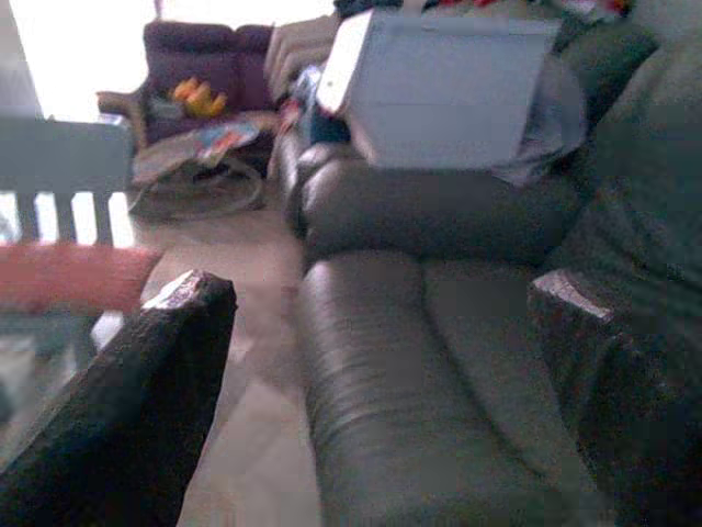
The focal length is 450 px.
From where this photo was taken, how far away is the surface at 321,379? 60.5 cm
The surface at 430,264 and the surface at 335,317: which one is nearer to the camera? The surface at 335,317
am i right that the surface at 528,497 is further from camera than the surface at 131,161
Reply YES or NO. NO
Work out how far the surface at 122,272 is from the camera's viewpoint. 98.7 cm
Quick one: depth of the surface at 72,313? 91.8 cm
